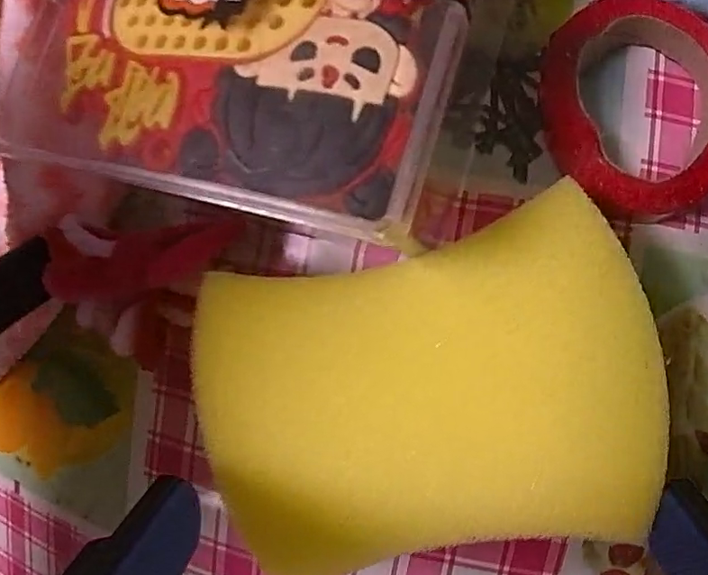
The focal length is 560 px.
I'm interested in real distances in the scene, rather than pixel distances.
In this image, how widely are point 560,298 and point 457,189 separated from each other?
0.169ft

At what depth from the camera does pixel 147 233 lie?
0.138 meters

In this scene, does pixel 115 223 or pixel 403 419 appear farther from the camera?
pixel 115 223

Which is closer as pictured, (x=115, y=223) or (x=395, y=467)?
(x=395, y=467)

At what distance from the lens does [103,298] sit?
0.442ft

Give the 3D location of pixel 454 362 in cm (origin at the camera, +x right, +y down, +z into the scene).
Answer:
(1.8, 1.4, 10.0)

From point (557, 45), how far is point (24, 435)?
208mm

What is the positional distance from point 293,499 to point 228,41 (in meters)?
0.090

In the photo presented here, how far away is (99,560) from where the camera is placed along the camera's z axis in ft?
0.252

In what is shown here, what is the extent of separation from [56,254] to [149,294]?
0.101 ft

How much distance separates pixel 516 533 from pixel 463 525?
1.1 centimetres

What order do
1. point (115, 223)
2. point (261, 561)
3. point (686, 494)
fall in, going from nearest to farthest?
point (686, 494)
point (261, 561)
point (115, 223)

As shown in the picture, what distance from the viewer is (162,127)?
0.092 m

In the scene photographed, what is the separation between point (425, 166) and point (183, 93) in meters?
0.045

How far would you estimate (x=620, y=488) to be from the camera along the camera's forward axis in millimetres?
91

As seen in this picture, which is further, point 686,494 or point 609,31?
point 609,31

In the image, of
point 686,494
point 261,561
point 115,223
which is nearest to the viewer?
point 686,494

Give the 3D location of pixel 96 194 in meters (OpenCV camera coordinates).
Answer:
(-0.073, -0.027, 0.143)

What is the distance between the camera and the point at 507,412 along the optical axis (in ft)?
0.316

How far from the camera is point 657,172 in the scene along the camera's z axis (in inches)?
4.85

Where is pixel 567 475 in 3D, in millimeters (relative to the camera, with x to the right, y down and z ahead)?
(39, 35, 93)

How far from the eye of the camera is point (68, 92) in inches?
3.87

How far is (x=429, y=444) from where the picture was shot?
0.102 meters
